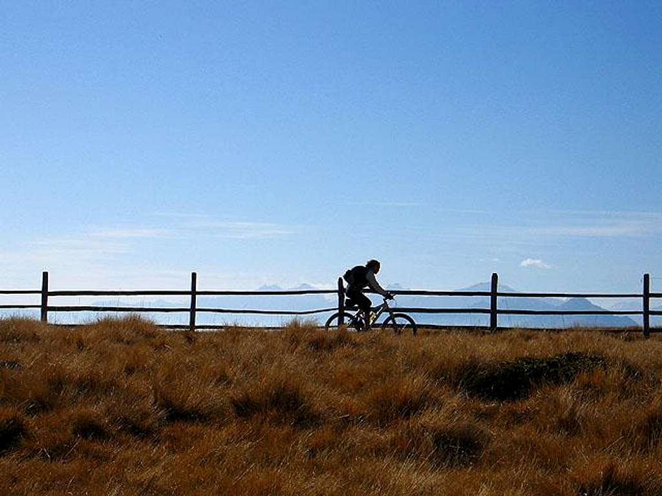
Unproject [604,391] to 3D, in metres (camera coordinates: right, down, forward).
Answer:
(3.30, 1.73, 10.14)

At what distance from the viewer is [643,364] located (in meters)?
11.5

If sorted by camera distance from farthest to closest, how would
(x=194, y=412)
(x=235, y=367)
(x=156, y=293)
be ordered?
(x=156, y=293) > (x=235, y=367) > (x=194, y=412)

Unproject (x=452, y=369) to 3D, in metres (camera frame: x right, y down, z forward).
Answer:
(1.58, 1.58, 10.91)

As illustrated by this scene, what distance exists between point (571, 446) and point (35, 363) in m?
6.09

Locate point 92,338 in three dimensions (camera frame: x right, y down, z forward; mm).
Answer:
(-3810, 1442, 13422)

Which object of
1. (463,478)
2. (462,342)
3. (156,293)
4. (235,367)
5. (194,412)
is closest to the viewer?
(463,478)

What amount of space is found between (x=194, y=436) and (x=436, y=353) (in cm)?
454

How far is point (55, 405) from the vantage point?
27.9ft

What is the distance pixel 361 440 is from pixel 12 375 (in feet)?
13.0

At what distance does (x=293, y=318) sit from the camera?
645 inches

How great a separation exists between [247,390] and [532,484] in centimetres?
345

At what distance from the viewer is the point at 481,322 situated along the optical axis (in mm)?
21828

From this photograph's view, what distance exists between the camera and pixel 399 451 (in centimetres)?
792

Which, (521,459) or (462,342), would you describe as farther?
(462,342)

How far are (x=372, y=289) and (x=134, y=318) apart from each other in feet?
15.8

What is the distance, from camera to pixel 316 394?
9344 mm

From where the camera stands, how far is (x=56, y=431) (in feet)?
25.7

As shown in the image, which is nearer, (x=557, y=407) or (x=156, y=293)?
(x=557, y=407)

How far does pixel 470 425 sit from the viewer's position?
8.42 metres

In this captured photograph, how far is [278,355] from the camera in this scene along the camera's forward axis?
11.6 meters

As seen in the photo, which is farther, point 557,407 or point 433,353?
point 433,353

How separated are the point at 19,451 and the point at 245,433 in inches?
81.5
